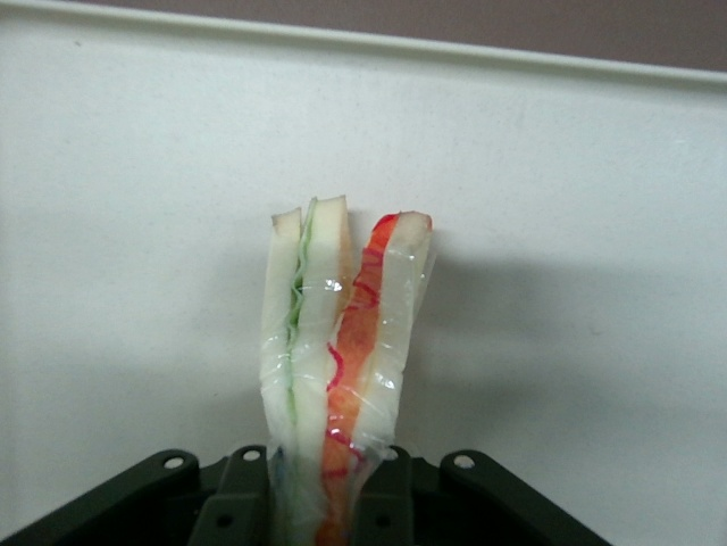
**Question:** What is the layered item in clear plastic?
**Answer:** a wrapped sandwich

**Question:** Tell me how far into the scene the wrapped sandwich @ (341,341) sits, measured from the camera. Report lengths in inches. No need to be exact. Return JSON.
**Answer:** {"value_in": 5}

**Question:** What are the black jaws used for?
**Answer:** gripping and holding things

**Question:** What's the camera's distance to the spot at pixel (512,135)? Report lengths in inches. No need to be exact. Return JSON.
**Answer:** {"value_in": 7}

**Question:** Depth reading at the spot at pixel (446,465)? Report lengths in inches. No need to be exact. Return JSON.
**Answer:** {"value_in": 4}

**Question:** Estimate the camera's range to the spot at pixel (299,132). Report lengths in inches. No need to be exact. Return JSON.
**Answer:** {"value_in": 7}

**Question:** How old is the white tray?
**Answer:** I can't tell the tray's age from the photo.

